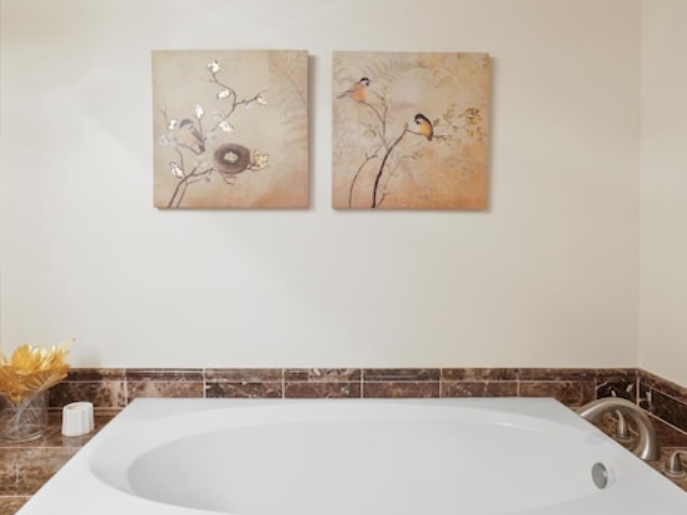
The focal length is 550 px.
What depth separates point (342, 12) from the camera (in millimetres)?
2056

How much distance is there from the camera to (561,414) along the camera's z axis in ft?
6.46

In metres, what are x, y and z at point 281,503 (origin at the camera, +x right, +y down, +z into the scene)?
(-0.22, 0.85, 1.92)

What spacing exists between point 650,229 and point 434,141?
87 cm

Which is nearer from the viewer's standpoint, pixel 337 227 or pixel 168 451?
pixel 168 451

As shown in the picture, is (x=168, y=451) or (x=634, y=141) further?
(x=634, y=141)

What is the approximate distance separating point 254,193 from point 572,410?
1.38m

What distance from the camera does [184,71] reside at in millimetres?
2009

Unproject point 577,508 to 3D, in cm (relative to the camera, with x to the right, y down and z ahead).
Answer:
(53, 57, 130)

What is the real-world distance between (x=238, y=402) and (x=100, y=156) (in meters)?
1.06

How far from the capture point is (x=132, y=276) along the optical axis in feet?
6.80

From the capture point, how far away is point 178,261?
207 cm

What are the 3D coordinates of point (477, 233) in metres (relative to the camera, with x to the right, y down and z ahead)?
(0.50, -0.09, 2.13)

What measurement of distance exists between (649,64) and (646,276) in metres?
0.79

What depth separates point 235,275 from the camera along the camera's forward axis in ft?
6.85

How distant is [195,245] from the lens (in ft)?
6.80

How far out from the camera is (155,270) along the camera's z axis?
2072 mm

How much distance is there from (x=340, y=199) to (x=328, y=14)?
0.70m

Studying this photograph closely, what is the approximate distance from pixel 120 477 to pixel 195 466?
1.11 feet

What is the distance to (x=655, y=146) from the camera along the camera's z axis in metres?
2.08

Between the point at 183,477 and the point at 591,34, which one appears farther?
the point at 591,34
